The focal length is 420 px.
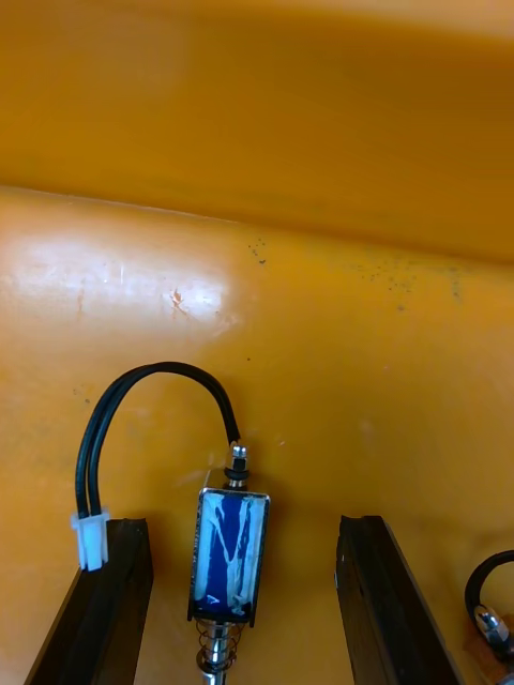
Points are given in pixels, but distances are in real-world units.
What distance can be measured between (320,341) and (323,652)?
0.08 metres

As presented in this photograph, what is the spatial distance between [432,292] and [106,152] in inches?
3.40

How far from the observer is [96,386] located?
108 millimetres

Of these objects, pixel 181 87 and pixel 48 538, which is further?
pixel 48 538

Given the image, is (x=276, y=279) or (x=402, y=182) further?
(x=276, y=279)

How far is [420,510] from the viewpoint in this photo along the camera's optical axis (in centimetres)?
10.7

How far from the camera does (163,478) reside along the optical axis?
0.11 meters

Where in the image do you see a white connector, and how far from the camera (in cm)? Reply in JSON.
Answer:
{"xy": [89, 535], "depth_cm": 6.7}

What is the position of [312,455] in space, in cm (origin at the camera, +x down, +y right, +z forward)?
(3.2, 1.7, 10.8)

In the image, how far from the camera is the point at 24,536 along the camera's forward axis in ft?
0.34

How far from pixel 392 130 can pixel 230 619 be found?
10.4 centimetres

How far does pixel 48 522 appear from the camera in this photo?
4.14 inches

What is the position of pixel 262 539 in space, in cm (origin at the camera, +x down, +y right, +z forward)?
(4.6, 0.4, 9.3)

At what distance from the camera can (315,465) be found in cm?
10.8

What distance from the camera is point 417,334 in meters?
0.11

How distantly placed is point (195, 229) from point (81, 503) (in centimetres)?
7.0

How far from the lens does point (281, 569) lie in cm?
10.6
